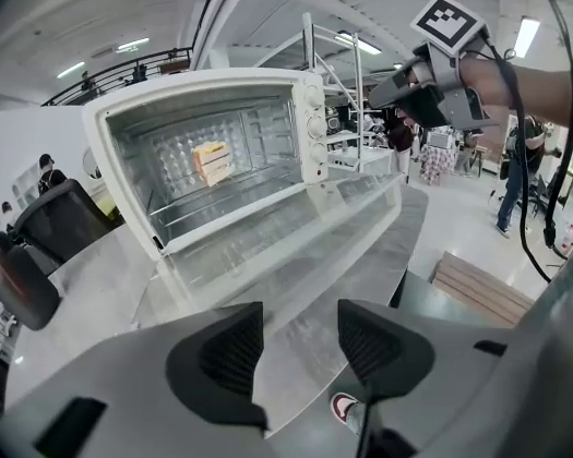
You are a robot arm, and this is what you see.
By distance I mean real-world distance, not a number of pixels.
the spot at column 242, row 153–the spot at column 177, row 232 distance - 322 mm
the spot at column 258, row 106 vs the spot at column 242, row 153 nearer - the spot at column 258, row 106
the spot at column 426, row 199 camera distance - 304 mm
the spot at column 342, row 135 distance from viewpoint - 1302 mm
farther from lens, the spot at column 177, row 232 or the spot at column 160, row 165 - the spot at column 160, row 165
the spot at column 426, row 199 / the spot at column 342, row 135 distance - 1272 mm
depth of the spot at column 246, row 216 - 327 mm
